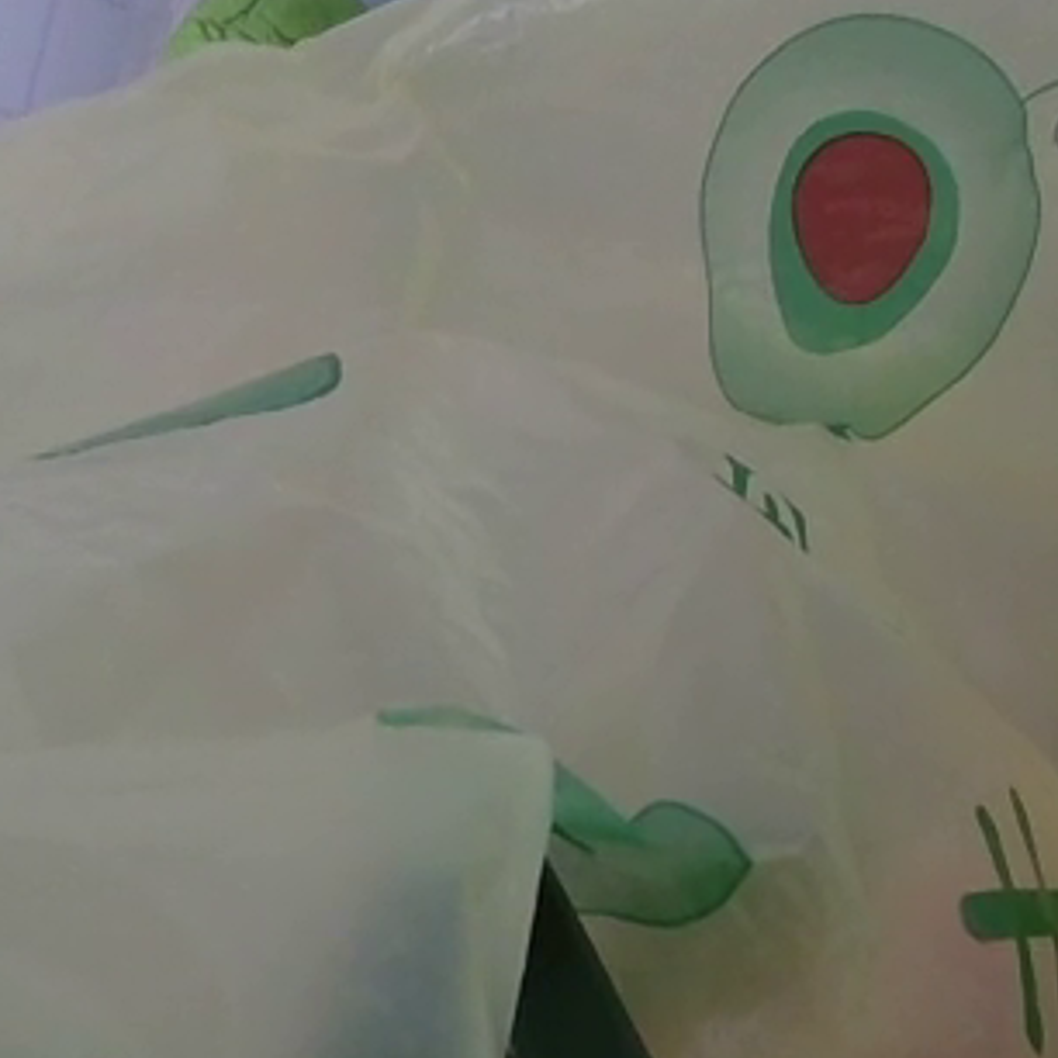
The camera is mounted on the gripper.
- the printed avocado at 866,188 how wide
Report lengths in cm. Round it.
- It measures about 5 cm.
